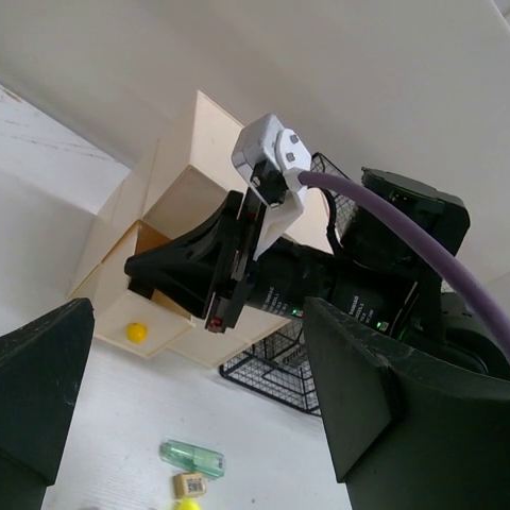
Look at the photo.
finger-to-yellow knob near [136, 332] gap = 23.9 cm
